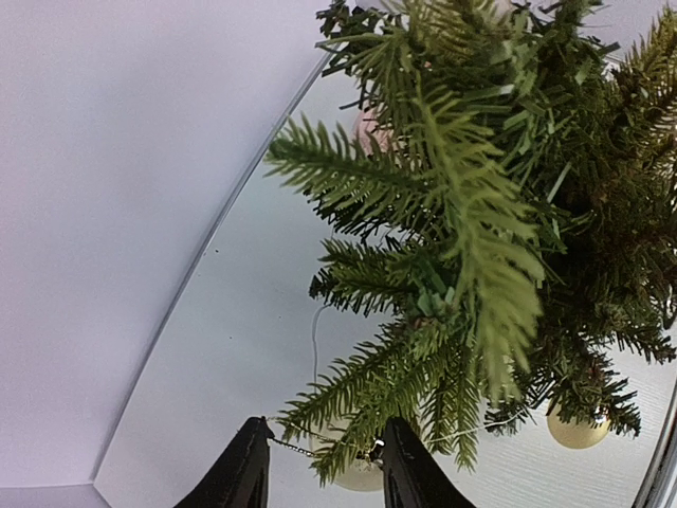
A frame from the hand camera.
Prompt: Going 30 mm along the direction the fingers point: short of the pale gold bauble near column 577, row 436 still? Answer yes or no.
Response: yes

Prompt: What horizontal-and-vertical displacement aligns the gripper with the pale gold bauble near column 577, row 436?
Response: right by 182 mm; down by 121 mm

